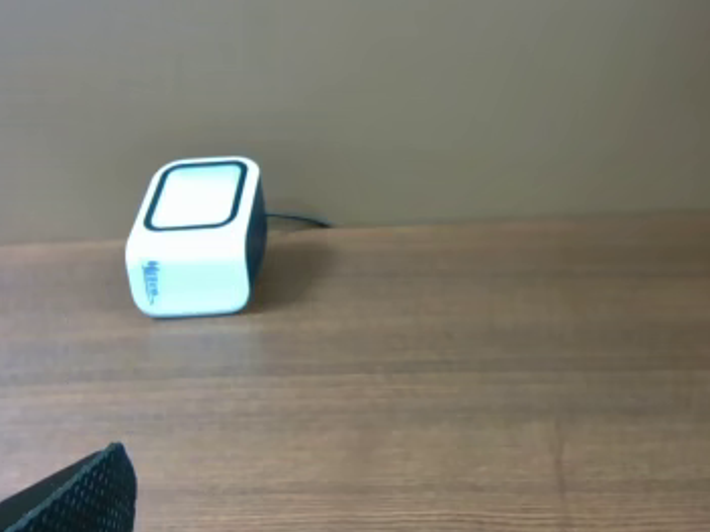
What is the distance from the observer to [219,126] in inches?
24.44

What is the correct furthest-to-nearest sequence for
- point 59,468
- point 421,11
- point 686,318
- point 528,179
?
point 528,179 → point 421,11 → point 686,318 → point 59,468

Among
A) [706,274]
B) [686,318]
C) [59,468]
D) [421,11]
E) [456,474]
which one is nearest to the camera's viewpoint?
[456,474]

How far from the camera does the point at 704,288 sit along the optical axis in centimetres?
48.0

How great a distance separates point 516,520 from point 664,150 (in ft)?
1.36

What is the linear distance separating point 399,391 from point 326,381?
1.95 inches

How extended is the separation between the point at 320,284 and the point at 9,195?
33.3cm

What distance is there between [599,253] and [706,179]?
153 mm

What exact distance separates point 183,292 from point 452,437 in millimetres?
246

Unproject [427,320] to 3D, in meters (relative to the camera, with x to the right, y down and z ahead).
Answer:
(0.055, 0.040, 0.484)

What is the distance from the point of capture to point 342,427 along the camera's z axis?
15.47 inches

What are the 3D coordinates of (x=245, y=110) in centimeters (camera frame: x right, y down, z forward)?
(-9.6, -14.2, 61.1)

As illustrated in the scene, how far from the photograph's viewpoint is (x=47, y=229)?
68.8 centimetres

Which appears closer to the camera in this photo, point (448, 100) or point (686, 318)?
point (686, 318)

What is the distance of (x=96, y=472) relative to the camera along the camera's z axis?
92 mm

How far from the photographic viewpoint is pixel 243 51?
1.923 feet

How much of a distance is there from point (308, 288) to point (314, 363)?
107 mm

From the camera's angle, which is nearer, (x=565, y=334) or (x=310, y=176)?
(x=565, y=334)

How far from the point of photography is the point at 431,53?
568 millimetres

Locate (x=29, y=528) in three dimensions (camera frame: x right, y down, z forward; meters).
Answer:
(-0.035, 0.029, 0.079)

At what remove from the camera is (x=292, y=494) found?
1.153ft

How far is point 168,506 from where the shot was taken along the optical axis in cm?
35.5

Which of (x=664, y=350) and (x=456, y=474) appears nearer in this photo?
(x=456, y=474)
